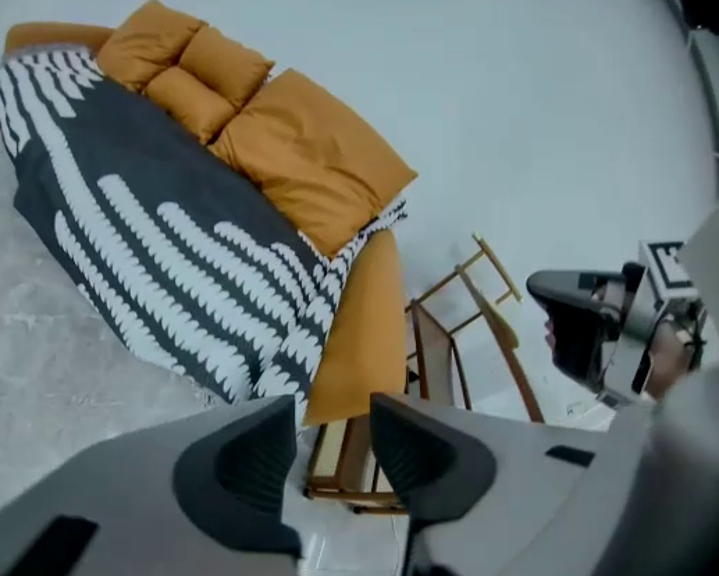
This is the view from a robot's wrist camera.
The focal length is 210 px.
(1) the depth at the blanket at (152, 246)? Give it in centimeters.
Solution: 23 centimeters.
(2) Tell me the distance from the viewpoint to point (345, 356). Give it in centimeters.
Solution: 28 centimeters.
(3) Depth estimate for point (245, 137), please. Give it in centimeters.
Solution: 45 centimeters.
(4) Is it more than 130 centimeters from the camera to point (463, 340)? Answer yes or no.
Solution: No.
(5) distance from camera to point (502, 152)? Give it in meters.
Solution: 0.61 meters.
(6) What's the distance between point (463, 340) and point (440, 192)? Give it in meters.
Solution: 0.70 meters.
